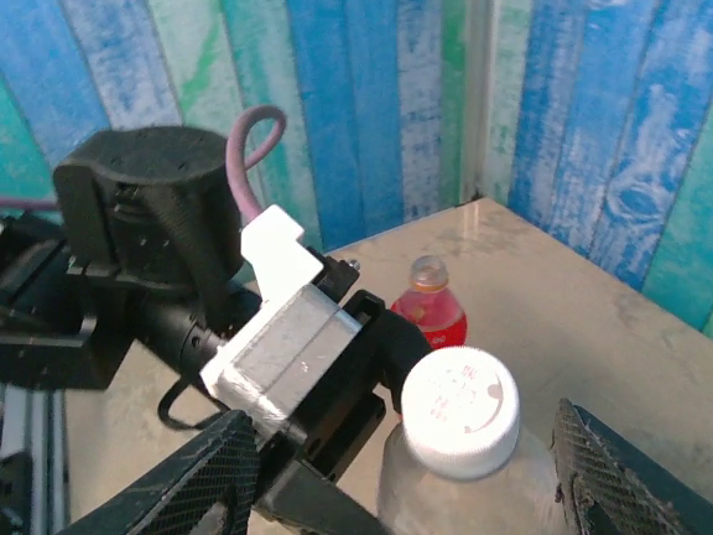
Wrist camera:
the white cap width, estimated - 2.9 cm
